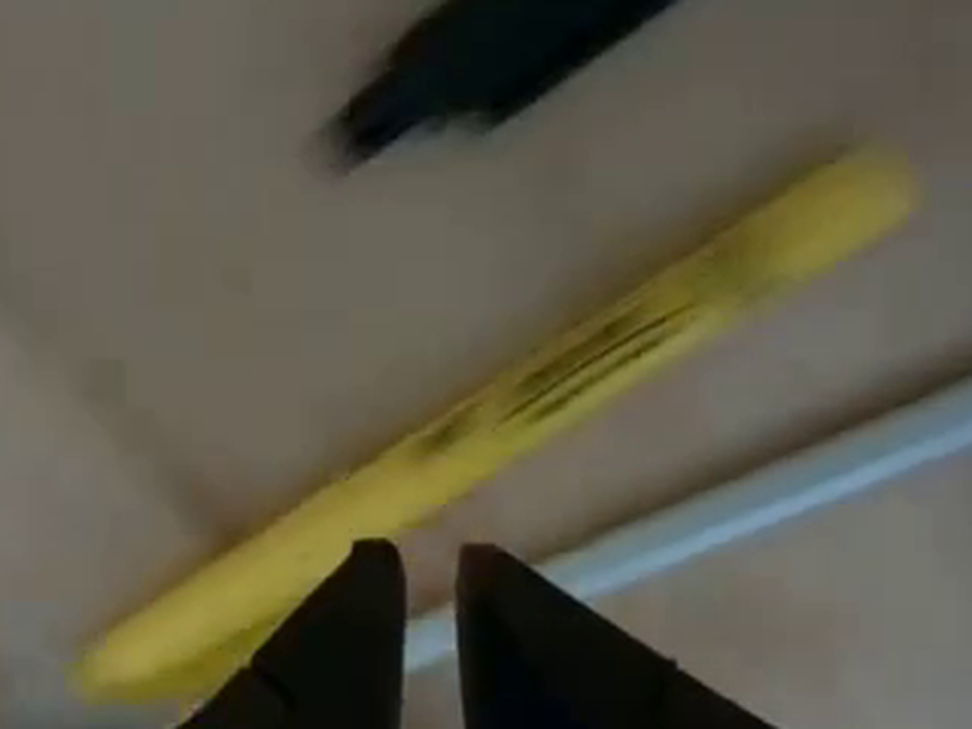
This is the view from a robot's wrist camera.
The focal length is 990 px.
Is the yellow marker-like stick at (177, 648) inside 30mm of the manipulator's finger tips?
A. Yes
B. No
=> B
